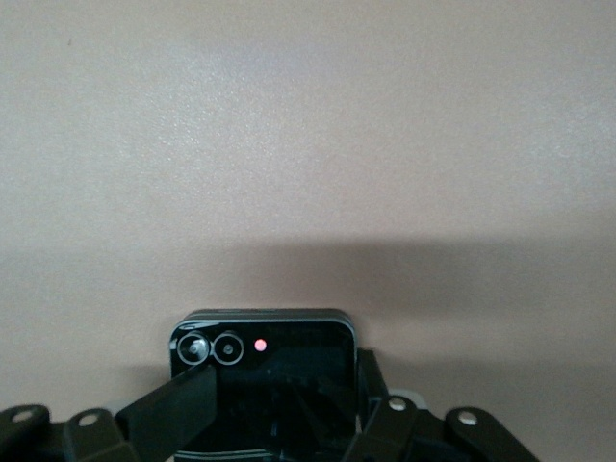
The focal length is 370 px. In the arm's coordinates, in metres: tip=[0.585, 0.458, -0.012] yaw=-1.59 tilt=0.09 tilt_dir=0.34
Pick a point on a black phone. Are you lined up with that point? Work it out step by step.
Black phone: pixel (263, 371)
Where the gripper would land: (285, 368)
Error right in the picture ≈ -0.007 m
Error up in the picture ≈ 0.008 m
Picture right, in the arm's axes = (cos(yaw), sin(yaw)) = (cos(-1.59), sin(-1.59)) = (-0.019, -1.000)
Picture up, in the arm's axes = (-sin(yaw), cos(yaw)) = (1.000, -0.019)
Move = error right · picture right + error up · picture up = -0.007 · (-0.019, -1.000) + 0.008 · (1.000, -0.019) = (0.008, 0.007) m
Goal = tip + move = (0.585, 0.458) + (0.008, 0.007) = (0.593, 0.465) m
Distance to move = √(0.008² + 0.007²) = 0.011 m
Lined up (within 0.02 m)? 0.011 < 0.02, so yes
